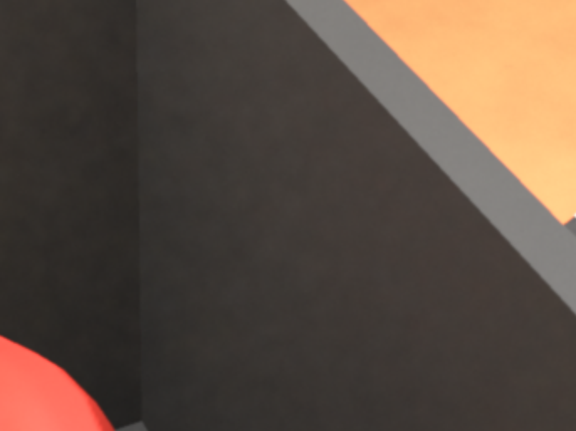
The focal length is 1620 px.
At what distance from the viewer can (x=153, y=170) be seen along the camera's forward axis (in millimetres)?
463

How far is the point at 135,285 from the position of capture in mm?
505

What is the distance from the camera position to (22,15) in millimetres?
422

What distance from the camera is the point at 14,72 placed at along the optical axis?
1.418 feet

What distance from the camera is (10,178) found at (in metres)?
0.454

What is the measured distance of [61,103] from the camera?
1.464 feet

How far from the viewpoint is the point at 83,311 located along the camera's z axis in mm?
500
